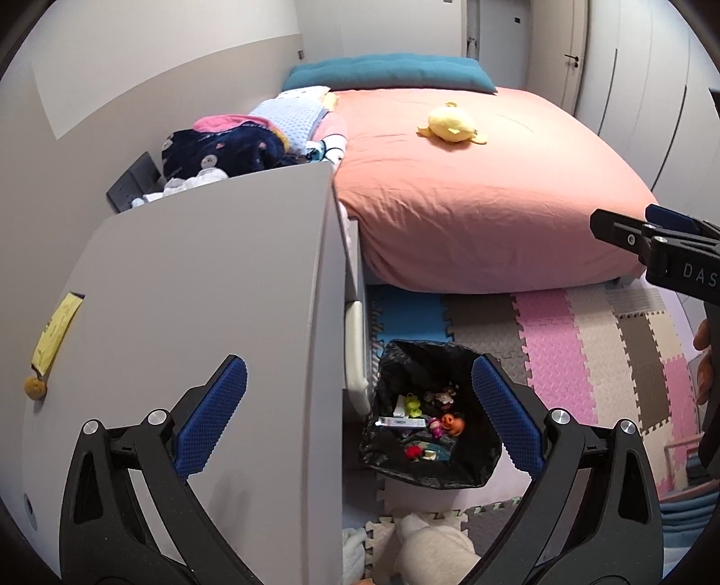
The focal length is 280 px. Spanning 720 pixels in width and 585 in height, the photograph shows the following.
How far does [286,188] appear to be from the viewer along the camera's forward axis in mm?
311

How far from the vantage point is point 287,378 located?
0.583 feet

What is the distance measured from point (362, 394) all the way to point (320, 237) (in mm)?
357

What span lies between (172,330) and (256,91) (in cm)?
139.4

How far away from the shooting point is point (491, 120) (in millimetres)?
1077

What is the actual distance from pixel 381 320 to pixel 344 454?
0.506m

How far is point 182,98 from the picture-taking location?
22.33 inches

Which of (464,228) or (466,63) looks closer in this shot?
(464,228)

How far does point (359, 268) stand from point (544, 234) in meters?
0.623

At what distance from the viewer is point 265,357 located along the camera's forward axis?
18.8 cm

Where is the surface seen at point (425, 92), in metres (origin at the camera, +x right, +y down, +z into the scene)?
(0.383, -1.183, 1.363)

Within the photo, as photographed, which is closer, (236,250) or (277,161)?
(236,250)

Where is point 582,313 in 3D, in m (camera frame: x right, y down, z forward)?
(0.970, 0.115, 0.943)

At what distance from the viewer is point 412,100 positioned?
1272mm

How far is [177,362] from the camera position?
0.616 feet

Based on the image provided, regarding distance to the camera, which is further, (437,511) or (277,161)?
(437,511)

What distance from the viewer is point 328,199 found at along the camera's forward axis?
0.301 metres

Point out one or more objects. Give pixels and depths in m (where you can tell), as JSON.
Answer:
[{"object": "grey desk", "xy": [203, 279], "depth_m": 0.239}, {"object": "yellow paper slip", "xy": [56, 331]}, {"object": "small brown ball", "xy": [35, 386]}]
